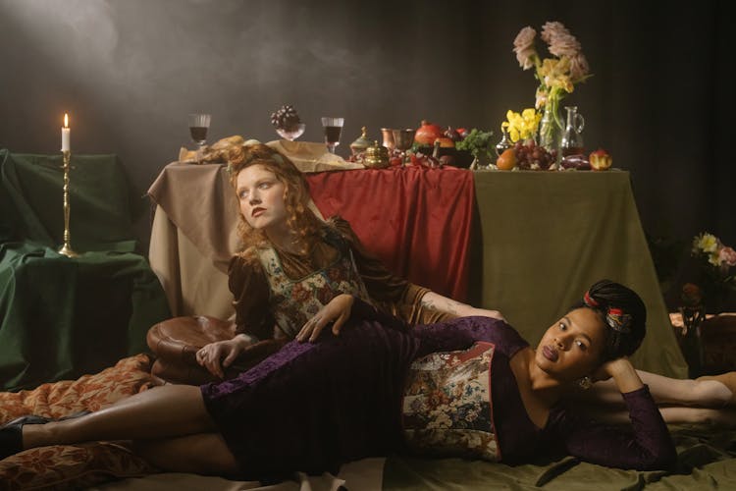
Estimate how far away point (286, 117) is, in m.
3.480
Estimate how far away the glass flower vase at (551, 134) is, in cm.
361.3
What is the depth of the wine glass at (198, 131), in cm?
344.1
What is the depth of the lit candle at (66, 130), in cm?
354.7
